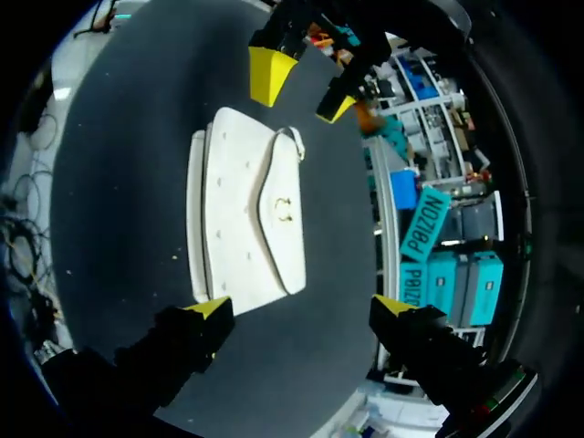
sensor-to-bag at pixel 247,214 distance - 0.178 m
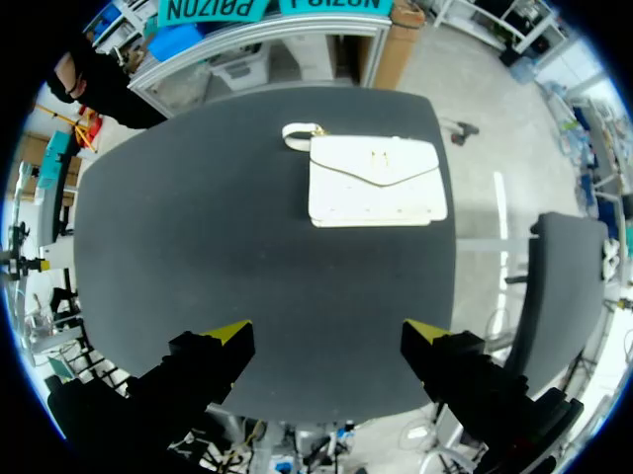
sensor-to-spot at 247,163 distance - 0.328 m
